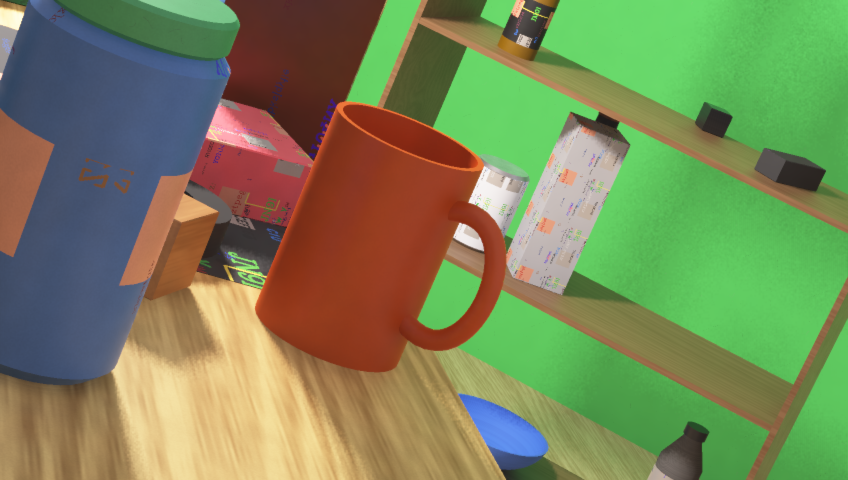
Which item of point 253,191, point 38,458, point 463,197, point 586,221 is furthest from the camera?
point 586,221

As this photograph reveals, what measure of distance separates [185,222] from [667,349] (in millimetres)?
1519

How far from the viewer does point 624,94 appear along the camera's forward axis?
232.0cm

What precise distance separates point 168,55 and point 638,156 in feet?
9.253

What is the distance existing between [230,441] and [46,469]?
0.098m

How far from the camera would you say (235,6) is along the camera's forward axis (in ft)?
3.456

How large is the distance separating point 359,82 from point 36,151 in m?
2.972

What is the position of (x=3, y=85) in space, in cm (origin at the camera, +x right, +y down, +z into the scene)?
(-15.3, -5.6, 67.1)

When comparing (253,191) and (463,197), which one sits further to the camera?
(253,191)

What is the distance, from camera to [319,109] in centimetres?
106.6

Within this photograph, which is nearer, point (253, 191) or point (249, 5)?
point (253, 191)

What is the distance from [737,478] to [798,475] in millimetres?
114

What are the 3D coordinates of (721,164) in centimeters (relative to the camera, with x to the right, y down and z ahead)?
(34.4, -8.7, 212.9)

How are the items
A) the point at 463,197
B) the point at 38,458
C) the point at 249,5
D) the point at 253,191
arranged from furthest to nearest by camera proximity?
the point at 249,5, the point at 253,191, the point at 463,197, the point at 38,458

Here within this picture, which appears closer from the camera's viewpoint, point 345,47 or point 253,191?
point 253,191

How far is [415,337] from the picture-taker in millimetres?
836

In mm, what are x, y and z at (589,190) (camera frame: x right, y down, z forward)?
(203, -61, 2258)

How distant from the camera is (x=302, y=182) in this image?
0.988m

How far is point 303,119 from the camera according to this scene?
1068 mm

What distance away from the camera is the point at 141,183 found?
0.667 metres

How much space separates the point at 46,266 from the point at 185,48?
9.4 cm

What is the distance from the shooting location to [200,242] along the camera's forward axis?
836 mm

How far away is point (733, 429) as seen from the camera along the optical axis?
3.426 metres
